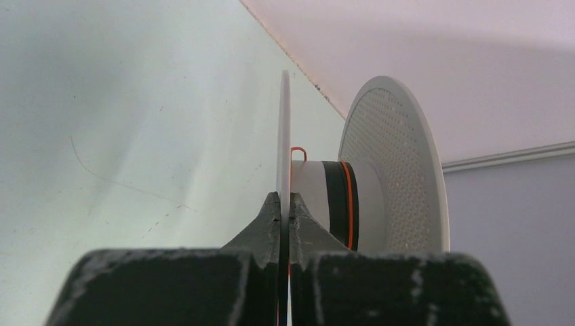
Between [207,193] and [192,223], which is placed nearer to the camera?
[192,223]

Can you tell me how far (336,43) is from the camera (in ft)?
2.032

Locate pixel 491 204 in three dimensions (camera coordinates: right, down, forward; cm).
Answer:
(59.9, 12.1, 85.8)

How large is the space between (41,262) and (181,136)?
0.648 ft

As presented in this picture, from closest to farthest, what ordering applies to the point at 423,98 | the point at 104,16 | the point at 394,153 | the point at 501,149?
the point at 394,153
the point at 104,16
the point at 423,98
the point at 501,149

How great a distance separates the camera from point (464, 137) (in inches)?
32.98

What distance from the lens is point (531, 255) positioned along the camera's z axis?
29.47 inches

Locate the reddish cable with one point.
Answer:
[350,204]

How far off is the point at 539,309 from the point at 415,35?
0.709m

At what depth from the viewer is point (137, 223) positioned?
0.325 metres

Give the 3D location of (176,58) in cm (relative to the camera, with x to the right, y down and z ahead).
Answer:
(-15.8, -14.7, 40.7)

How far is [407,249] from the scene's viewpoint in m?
0.141

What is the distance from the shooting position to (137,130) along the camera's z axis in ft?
1.128

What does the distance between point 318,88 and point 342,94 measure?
65 millimetres

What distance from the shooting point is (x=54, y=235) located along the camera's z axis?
0.871ft

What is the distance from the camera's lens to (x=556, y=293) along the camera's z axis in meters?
0.692

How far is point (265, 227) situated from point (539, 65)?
75.9 centimetres

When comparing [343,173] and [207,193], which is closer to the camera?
[343,173]
